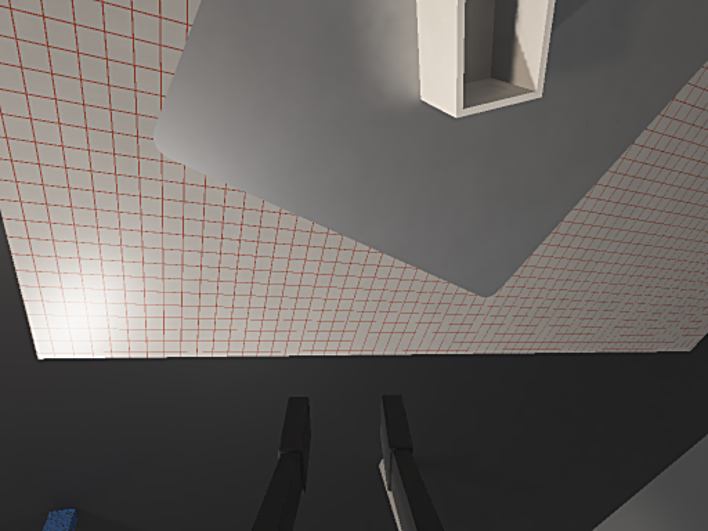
1. Where along the depth axis is the bin at column 490, row 57, counting from the camera?
around 33 cm
2. Please estimate how far the bin at column 490, row 57 lies from pixel column 555, row 401.
around 272 cm
3. Pixel column 248, row 371 further away than pixel column 268, row 469?
nope
4. What is the distance between the camera and pixel column 616, row 244?
around 52 cm
5. how far away is pixel column 212, row 375 from the camera in this shot
around 159 cm
6. Estimate how far from the lens pixel column 11, row 386 is.
around 137 cm
7. Camera-wise, pixel column 555, row 401 or pixel column 324, row 457, which is closer?
pixel column 324, row 457
